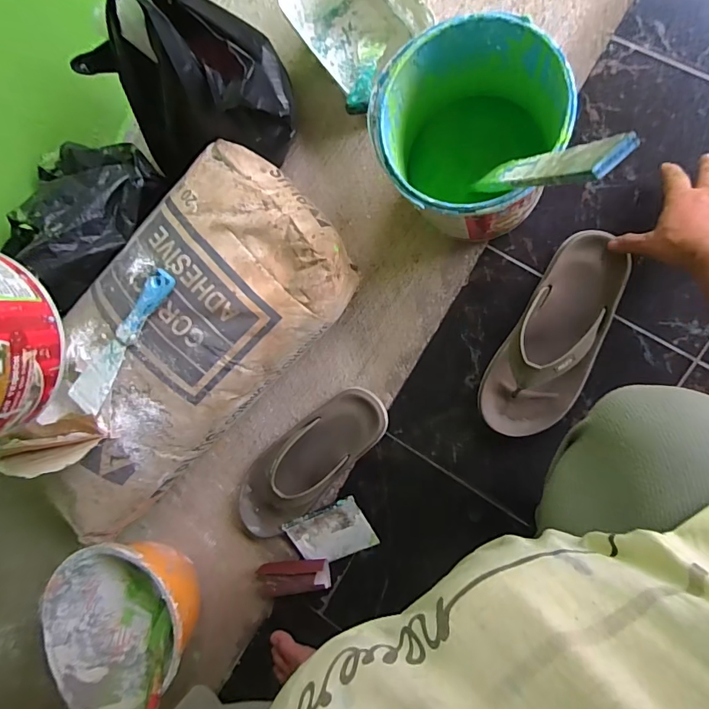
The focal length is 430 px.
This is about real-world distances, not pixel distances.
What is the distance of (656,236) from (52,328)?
1.944ft

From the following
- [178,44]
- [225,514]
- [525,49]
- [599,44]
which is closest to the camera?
[525,49]

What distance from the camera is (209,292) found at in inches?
20.98

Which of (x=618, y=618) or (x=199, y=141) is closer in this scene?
(x=618, y=618)

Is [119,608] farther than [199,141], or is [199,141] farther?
[119,608]

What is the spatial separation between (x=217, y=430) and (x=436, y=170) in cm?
46.5

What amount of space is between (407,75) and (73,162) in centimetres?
48.2

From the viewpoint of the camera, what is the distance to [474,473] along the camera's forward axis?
61.2cm

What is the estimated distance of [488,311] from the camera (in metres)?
0.586

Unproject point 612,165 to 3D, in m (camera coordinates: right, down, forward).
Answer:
(0.158, -0.116, 0.253)

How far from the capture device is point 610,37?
52.4 centimetres

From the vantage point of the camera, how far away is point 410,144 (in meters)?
0.538

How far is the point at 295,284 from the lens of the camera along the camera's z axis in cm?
53.3

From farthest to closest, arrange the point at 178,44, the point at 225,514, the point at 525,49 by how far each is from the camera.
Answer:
1. the point at 225,514
2. the point at 178,44
3. the point at 525,49

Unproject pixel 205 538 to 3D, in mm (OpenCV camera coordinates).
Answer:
(-245, 305, 754)

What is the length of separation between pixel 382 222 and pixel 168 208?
0.282 m

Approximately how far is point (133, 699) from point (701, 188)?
1.020 m

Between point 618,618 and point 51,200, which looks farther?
point 51,200

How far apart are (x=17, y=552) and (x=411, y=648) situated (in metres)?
0.951

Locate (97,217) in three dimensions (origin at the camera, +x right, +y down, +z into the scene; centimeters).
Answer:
(-32.6, -17.5, 56.8)

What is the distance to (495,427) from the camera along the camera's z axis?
0.569 metres

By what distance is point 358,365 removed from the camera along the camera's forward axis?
650mm

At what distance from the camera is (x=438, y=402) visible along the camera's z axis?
2.038ft
